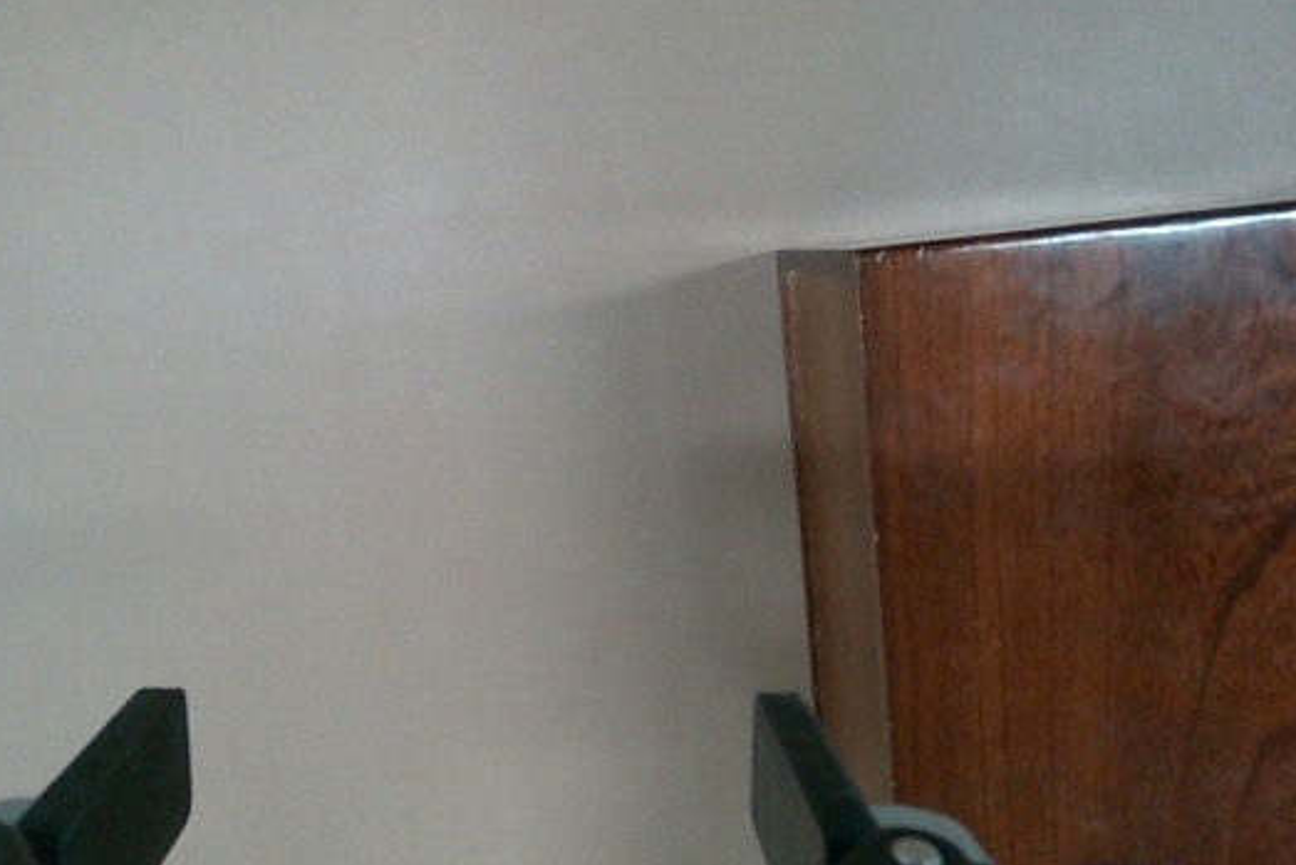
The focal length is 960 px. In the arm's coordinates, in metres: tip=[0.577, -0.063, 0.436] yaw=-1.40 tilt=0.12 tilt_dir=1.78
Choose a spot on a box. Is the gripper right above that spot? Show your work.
Box: pixel (1094, 568)
Going straight down, the gripper lands at: (597, 413)
Gap right in the image ≈ 0.205 m
Gap up in the image ≈ -0.035 m
Image right, in the arm's axes = (cos(yaw), sin(yaw)) = (cos(-1.40), sin(-1.40)) = (0.170, -0.985)
Image up, in the arm's axes = (-sin(yaw), cos(yaw)) = (0.985, 0.170)
Move = gap right · image right + gap up · image up = 0.205 · (0.170, -0.985) + (-0.035) · (0.985, 0.170) = (0.000, -0.208) m
New position = tip + move = (0.577, -0.063) + (0.000, -0.208) = (0.577, -0.271) m
Length of the move = √(0.000² + (-0.208)²) = 0.208 m
Lined up (within 0.02 m)? 0.208 ≥ 0.02, so no
